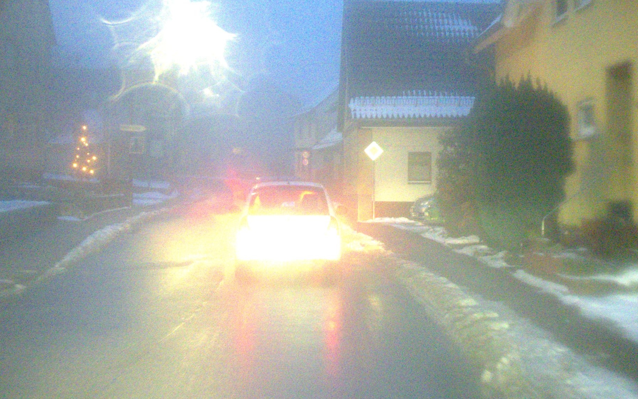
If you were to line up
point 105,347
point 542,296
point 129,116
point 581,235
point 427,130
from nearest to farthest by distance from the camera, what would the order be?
1. point 105,347
2. point 542,296
3. point 581,235
4. point 427,130
5. point 129,116

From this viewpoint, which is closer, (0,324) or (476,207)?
(0,324)

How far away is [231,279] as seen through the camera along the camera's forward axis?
17.2 meters

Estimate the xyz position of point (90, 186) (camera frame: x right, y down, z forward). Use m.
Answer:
(-7.82, -0.45, 41.69)

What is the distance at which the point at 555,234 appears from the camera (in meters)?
17.7

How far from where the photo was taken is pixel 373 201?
37.8 metres

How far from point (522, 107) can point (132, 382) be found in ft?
38.4

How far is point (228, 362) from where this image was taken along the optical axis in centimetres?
997

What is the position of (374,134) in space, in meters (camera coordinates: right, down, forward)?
(1.71, -1.98, 37.54)

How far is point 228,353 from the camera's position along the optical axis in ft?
34.6

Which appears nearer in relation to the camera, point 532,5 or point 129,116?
point 532,5

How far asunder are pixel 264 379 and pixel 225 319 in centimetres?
384

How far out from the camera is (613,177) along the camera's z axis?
19.8m

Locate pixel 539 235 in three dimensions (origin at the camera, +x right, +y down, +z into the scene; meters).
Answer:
(3.57, 0.57, 19.76)

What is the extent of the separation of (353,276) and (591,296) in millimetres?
3734

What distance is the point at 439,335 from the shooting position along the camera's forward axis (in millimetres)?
11639

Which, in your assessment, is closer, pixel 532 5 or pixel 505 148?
pixel 505 148

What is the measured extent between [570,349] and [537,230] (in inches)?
362

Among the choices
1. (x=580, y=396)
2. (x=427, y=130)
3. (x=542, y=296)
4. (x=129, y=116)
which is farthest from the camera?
(x=129, y=116)

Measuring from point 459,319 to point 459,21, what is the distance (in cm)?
2967

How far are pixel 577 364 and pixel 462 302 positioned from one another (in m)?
3.79

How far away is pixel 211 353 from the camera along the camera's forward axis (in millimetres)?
10512

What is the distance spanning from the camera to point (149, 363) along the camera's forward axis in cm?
1005
